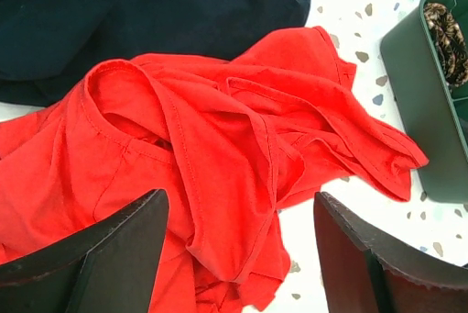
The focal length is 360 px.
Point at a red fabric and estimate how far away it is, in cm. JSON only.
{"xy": [240, 138], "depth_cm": 27.6}
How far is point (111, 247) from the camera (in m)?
0.09
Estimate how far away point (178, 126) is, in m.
0.27
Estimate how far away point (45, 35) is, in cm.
24.8
